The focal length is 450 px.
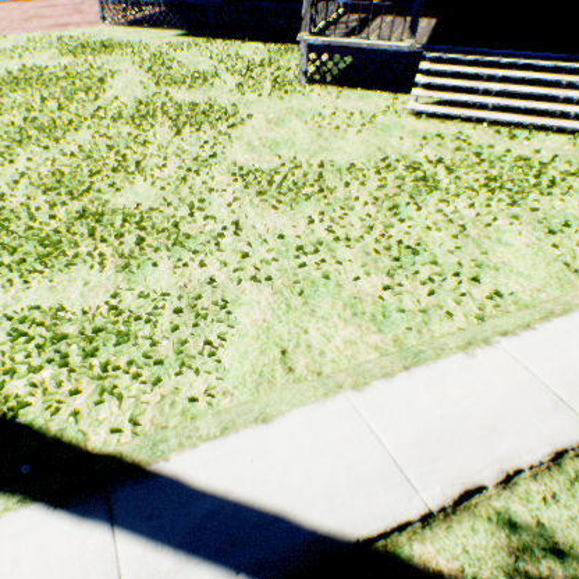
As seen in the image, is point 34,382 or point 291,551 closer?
point 291,551

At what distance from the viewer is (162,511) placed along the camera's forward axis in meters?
3.21

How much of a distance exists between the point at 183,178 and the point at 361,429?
5.32 metres

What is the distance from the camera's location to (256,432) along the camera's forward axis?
12.5 ft

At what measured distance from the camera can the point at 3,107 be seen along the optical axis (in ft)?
32.4

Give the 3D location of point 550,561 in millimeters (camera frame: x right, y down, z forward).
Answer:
(1752, 1863, 3276)

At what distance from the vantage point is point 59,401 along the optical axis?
3.92m

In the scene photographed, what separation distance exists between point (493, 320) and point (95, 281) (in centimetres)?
467

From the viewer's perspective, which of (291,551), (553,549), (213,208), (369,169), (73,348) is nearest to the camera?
(291,551)

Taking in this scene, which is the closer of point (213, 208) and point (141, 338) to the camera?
point (141, 338)

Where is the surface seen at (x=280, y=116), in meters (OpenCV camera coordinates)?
(-0.26, -3.88, 10.13)

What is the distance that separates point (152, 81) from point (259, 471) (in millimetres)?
11367

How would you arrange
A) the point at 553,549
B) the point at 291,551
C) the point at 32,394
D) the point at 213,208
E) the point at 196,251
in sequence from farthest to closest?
the point at 213,208 → the point at 196,251 → the point at 32,394 → the point at 553,549 → the point at 291,551

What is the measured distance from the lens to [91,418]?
3.86 m

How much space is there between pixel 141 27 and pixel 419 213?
16.0 m

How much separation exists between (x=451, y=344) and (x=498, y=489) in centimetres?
152

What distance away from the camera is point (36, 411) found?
3.85 m

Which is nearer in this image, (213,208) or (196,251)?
(196,251)

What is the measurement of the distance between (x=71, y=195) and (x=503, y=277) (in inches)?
252

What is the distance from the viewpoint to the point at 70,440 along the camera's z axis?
12.0 feet

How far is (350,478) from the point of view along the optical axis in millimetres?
3586

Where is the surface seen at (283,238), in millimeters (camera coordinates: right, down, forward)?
(-124, -708, 6299)

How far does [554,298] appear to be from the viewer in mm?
5654
